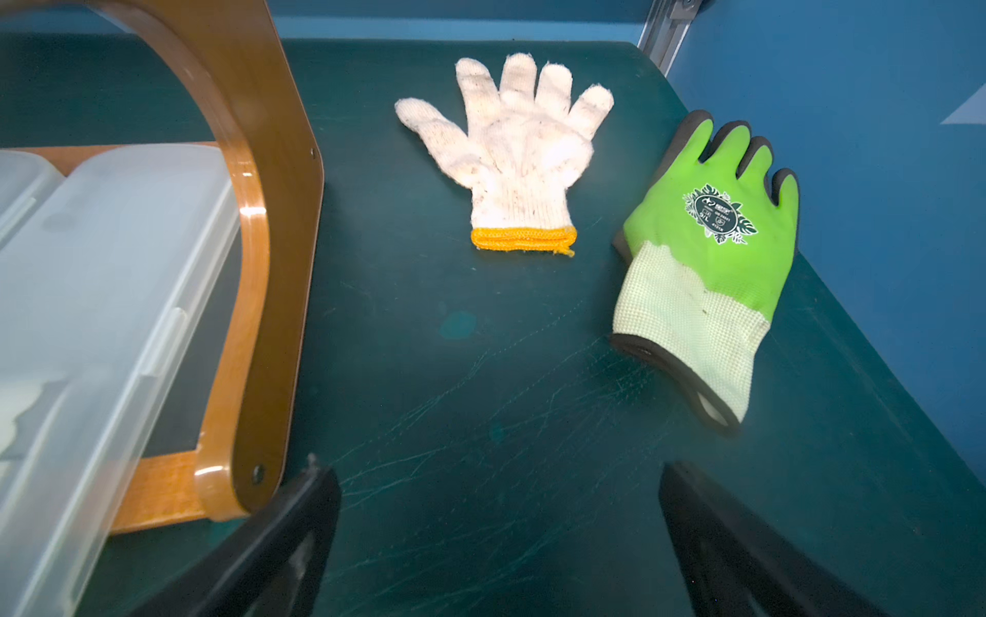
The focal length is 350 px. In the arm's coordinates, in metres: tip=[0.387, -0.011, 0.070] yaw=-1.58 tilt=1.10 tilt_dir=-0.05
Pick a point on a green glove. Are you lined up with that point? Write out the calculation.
Green glove: pixel (704, 256)
Going straight down, the gripper lands at: (491, 526)
Gap right in the picture ≈ 0.124 m
Gap up in the picture ≈ 0.130 m
Picture right, in the arm's axes = (cos(yaw), sin(yaw)) = (cos(-1.58), sin(-1.58)) = (-0.009, -1.000)
Picture up, in the arm's axes = (-sin(yaw), cos(yaw)) = (1.000, -0.009)
Move = gap right × picture right + gap up × picture up = 0.124 × (-0.009, -1.000) + 0.130 × (1.000, -0.009) = (0.129, -0.125) m
New position = tip + move = (0.387, -0.011) + (0.129, -0.125) = (0.516, -0.136) m
Length of the move = √(0.129² + (-0.125)²) = 0.180 m
Lined up (within 0.02 m)? 0.180 ≥ 0.02, so no
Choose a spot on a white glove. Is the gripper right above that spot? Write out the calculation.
White glove: pixel (512, 155)
Going straight down, the gripper lands at: (491, 526)
Gap right in the picture ≈ 0.011 m
Gap up in the picture ≈ 0.220 m
Picture right, in the arm's axes = (cos(yaw), sin(yaw)) = (cos(-1.58), sin(-1.58)) = (-0.009, -1.000)
Picture up, in the arm's axes = (-sin(yaw), cos(yaw)) = (1.000, -0.009)
Move = gap right × picture right + gap up × picture up = 0.011 × (-0.009, -1.000) + 0.220 × (1.000, -0.009) = (0.220, -0.013) m
New position = tip + move = (0.387, -0.011) + (0.220, -0.013) = (0.607, -0.024) m
Length of the move = √(0.220² + (-0.013)²) = 0.220 m
Lined up (within 0.02 m)? 0.220 ≥ 0.02, so no
